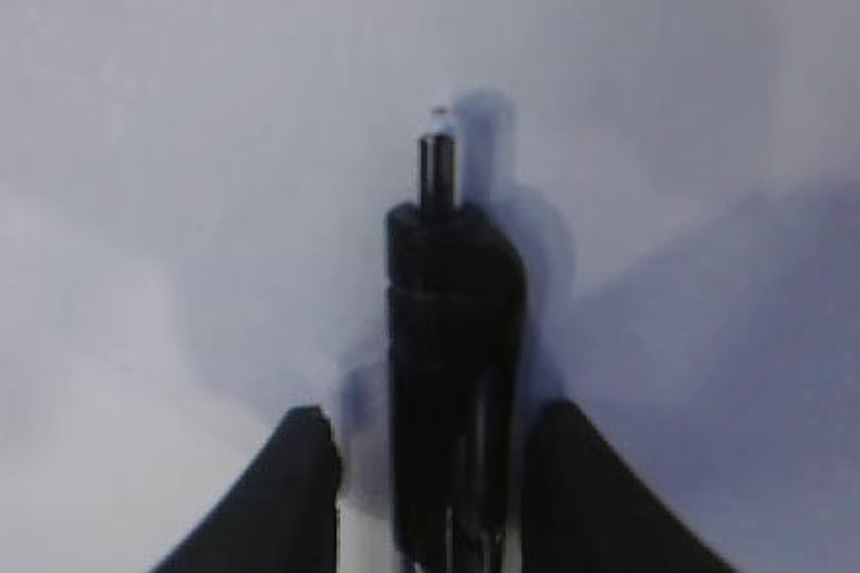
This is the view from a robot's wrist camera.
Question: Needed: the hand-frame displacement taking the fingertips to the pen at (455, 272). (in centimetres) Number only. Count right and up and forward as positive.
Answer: [0.4, 2.5, -0.5]

